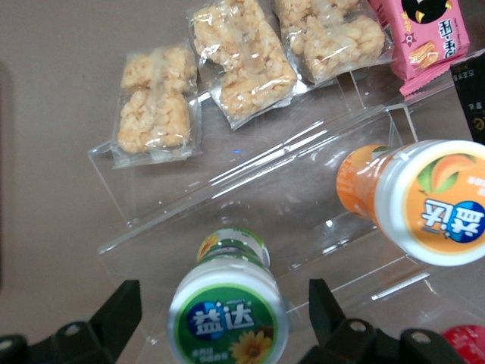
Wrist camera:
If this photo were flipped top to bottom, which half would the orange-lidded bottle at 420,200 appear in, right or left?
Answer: Right
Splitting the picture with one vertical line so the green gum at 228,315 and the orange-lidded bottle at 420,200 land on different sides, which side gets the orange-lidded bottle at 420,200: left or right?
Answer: Right
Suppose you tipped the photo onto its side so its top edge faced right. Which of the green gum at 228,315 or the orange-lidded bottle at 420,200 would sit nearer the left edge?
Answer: The green gum
